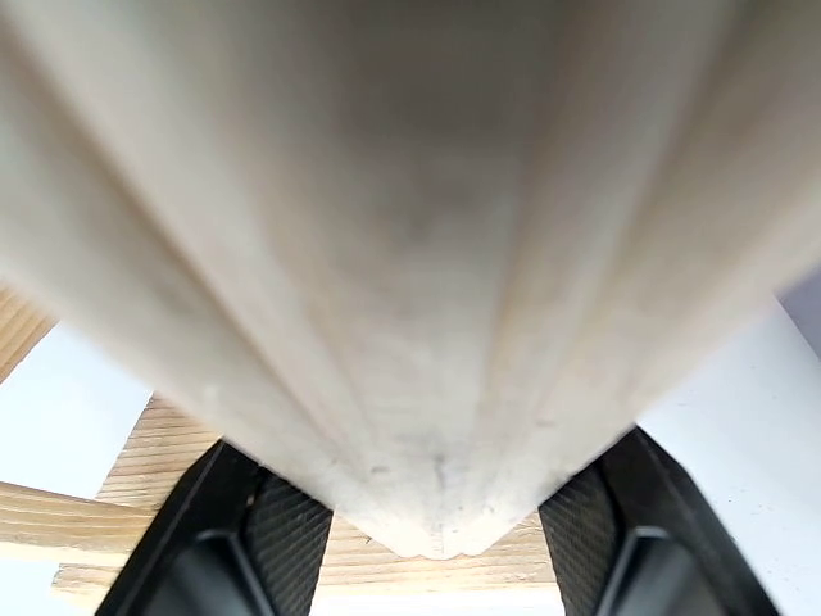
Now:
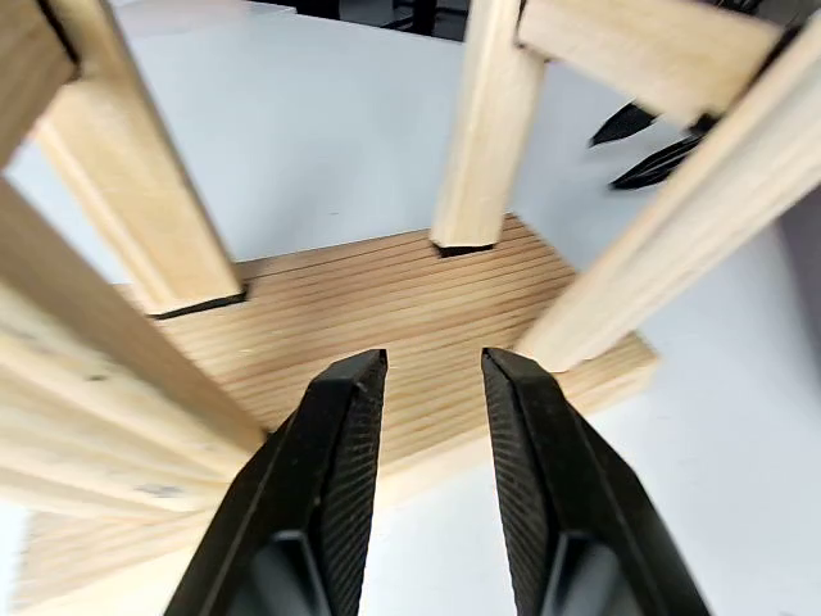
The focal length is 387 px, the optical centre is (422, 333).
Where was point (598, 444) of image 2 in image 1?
on the gripper
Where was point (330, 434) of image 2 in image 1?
on the gripper
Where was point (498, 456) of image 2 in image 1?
on the gripper
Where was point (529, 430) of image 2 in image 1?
on the gripper
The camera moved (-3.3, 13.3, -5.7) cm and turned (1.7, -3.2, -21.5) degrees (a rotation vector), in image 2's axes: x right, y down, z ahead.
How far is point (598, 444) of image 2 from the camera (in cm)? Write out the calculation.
In image 1: it moves with the camera, so can't triangulate
Estimated depth: about 6.2 cm
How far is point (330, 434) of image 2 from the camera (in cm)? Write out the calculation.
In image 1: it moves with the camera, so can't triangulate
Estimated depth: about 6.2 cm
